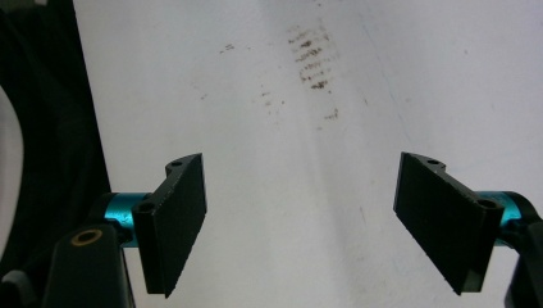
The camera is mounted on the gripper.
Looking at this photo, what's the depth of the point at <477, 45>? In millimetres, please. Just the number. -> 263
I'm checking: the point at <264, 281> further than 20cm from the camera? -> yes
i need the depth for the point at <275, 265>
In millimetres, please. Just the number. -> 261
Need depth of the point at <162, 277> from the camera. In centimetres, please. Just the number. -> 6.8
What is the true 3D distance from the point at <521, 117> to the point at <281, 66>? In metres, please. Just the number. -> 0.227
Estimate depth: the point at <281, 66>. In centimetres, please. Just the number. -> 28.3
